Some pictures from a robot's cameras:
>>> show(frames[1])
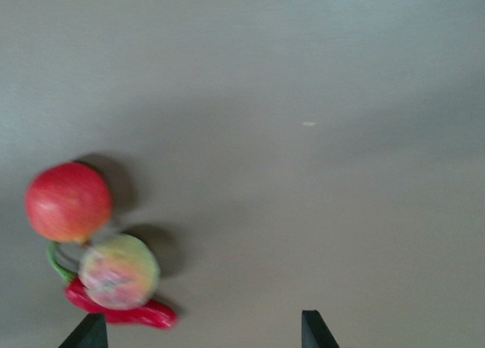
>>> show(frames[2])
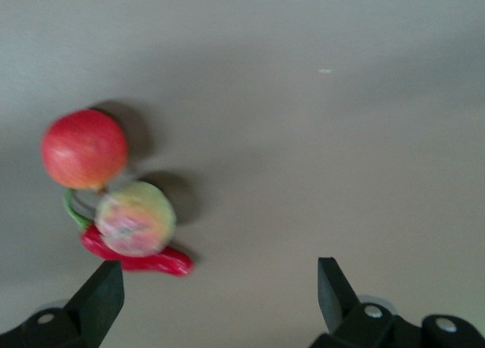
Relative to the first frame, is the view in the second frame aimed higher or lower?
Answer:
lower
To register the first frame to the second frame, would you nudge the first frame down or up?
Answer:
up
